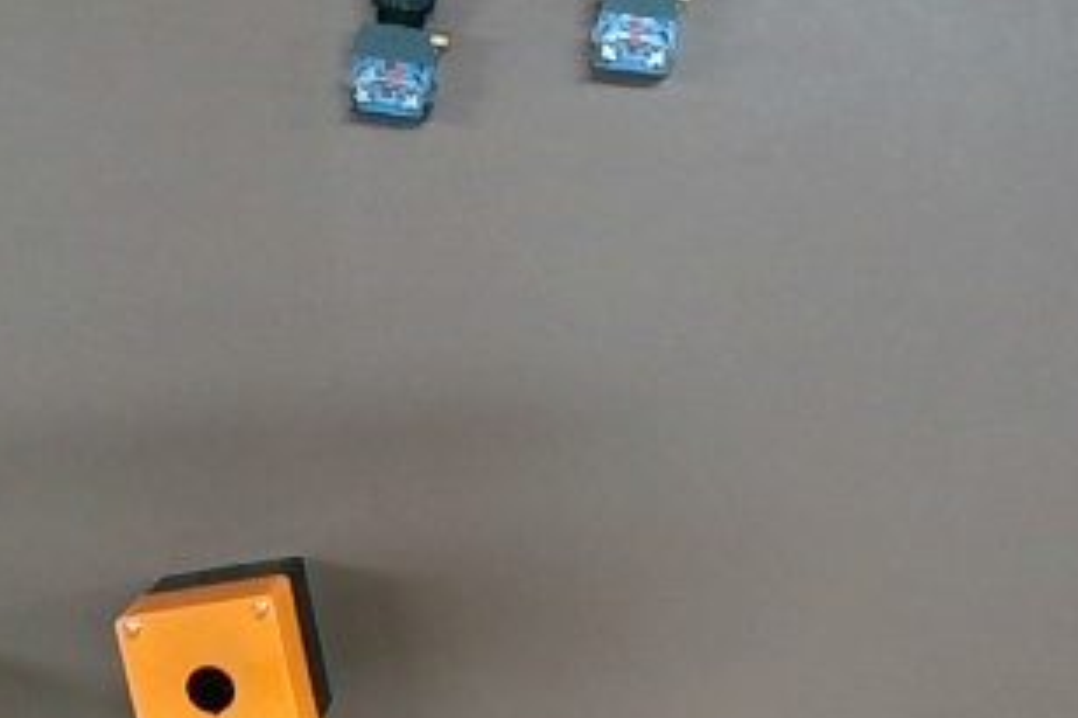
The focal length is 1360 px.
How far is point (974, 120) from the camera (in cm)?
61.8
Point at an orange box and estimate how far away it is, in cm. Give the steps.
Pixel: (229, 681)
Opposite edges: (132, 686), (318, 654)
Span in the image = √((318 − 132)² + (686 − 654)²) = 189 px
True span ≈ 8.3 cm
Distance = focal length × true span / span in the image = 1360 × 8.3 / 189 = 59.7 cm
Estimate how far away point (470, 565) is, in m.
0.656
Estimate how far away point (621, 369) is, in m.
0.639
